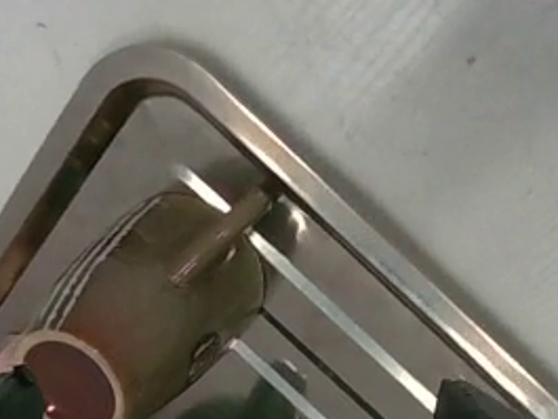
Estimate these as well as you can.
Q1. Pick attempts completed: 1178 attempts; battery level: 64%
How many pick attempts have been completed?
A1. A total of 1178 pick attempts have been completed.

Q2. How far does the camera sit from the surface at x=525, y=348? Report lengths in m. No need to be exact. Leave out the unit.
A2. 0.29

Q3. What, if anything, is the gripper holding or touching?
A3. Dark gripper tips are visible at the bottom edge, but it is not clear that they are holding or touching anything.

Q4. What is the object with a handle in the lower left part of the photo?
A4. It appears to be a mug lying on its side.

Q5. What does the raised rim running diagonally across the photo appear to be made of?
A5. The raised rim appears to be made of shiny metal.

